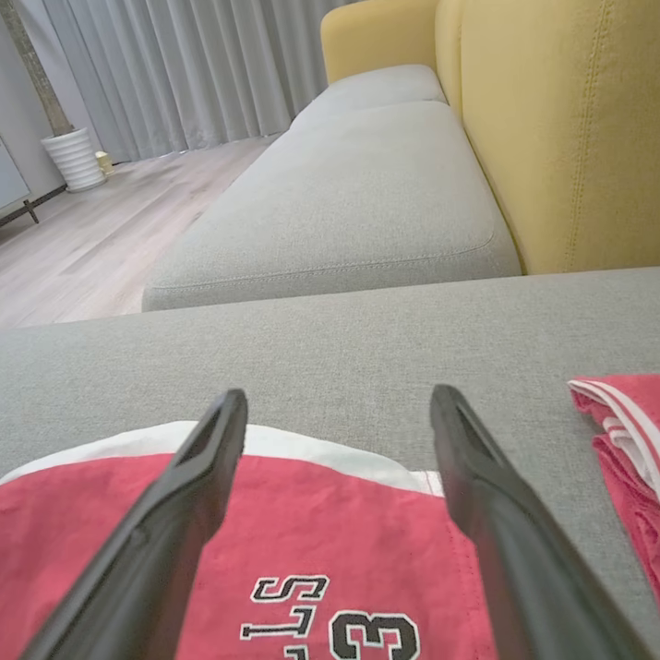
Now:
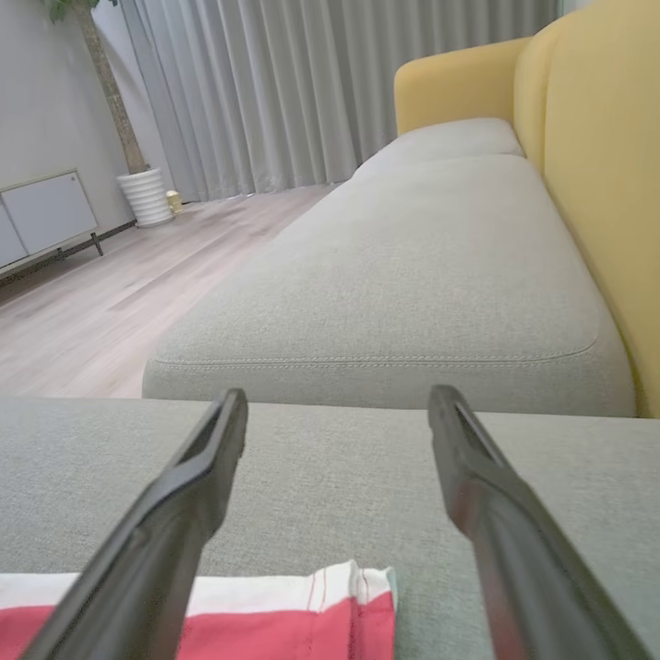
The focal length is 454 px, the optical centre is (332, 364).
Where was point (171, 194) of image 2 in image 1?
[100, 155]
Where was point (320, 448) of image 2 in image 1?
[308, 308]
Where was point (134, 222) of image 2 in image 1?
[64, 186]
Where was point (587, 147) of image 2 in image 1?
[489, 93]
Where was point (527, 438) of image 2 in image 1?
[438, 288]
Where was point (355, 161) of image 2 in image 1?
[288, 112]
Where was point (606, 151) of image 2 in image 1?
[500, 96]
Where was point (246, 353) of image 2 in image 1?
[231, 273]
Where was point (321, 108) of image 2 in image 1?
[249, 58]
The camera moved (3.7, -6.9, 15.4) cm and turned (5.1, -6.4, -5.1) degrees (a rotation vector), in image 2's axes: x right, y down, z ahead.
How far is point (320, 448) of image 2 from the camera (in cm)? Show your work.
Same point in image 1: (308, 308)
Lens distortion: small
Without the rotation = (308, 308) rotated by (-5.1, 6.4, 5.1) degrees = (362, 349)
Disparity in y = 349 - 448 = -99 px
Pixels from centre = 349 - 364 = -15 px
Depth = (focal length * move down - pixels from centre * move ahead) / disparity = (454 * (-6.9) - (-15) * 15.4) / (-99) = (-3132.6 - (-231)) / (-99) = -2901.6 / (-99) = 29.3 cm
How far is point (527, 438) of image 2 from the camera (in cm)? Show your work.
Same point in image 1: (438, 288)
Lens distortion: small
Without the rotation = (438, 288) rotated by (-5.1, 6.4, 5.1) degrees = (497, 339)
Disparity in y = 339 - 438 = -99 px
Pixels from centre = 339 - 364 = -25 px
Depth = (focal length * move down - pixels from centre * move ahead) / disparity = (454 * (-6.9) - (-25) * 15.4) / (-99) = (-3132.6 - (-385)) / (-99) = -2747.6 / (-99) = 27.8 cm
